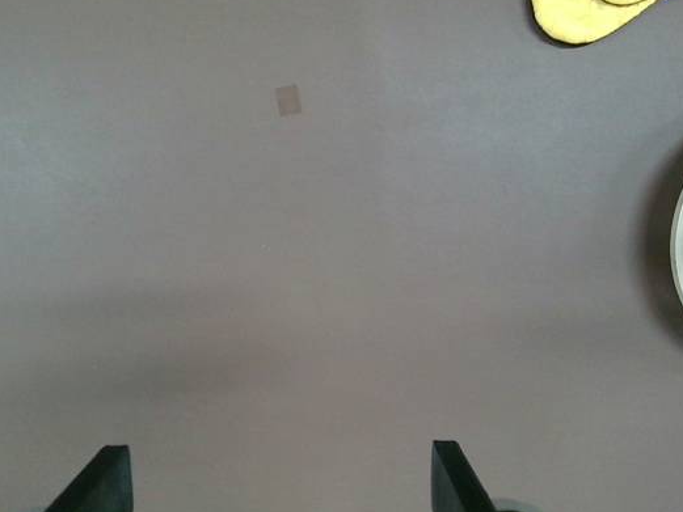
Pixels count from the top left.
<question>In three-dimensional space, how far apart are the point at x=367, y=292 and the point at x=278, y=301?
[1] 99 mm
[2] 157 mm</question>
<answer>[1] 99 mm</answer>
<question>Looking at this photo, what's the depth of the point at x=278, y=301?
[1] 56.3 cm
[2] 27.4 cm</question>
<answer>[1] 56.3 cm</answer>
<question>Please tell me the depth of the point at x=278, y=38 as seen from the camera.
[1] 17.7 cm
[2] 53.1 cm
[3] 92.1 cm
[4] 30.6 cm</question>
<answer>[2] 53.1 cm</answer>
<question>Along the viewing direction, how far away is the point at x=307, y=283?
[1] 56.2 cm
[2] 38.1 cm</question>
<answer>[1] 56.2 cm</answer>
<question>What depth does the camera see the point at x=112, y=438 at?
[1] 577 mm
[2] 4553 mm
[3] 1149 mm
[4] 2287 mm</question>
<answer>[1] 577 mm</answer>
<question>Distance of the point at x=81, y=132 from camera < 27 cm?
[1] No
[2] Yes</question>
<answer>[1] No</answer>
